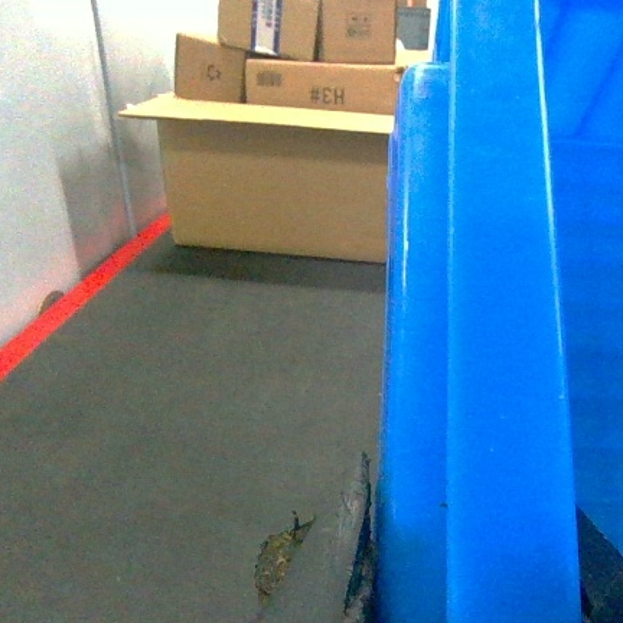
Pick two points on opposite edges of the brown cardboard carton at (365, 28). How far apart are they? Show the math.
Physical size ≈ 11.3 cm
Endpoints: (320, 28), (395, 28)
Size in pixels = 395 − 320 = 75 px
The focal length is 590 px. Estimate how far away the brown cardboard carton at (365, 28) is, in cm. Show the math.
Depth = focal length × physical size / size in pixels = 590 × 11.3 / 75 = 88.9 cm
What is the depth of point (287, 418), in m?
0.631
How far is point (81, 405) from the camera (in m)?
0.627
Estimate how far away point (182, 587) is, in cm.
44.2
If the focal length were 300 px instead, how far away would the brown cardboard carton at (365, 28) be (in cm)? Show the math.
Depth = focal length × physical size / size in pixels = 300 × 11.3 / 75 = 45.2 cm
